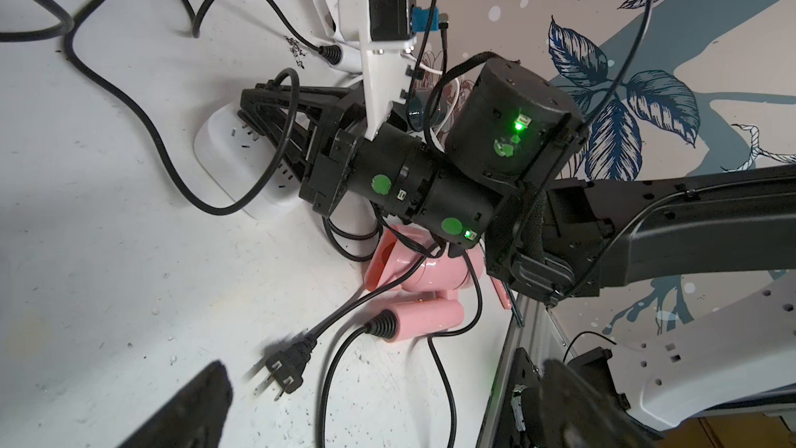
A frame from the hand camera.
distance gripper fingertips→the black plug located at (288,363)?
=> Approximately 166mm
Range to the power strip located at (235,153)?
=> Approximately 260mm
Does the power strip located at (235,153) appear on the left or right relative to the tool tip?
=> Left
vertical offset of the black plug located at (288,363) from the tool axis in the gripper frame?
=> 120mm down
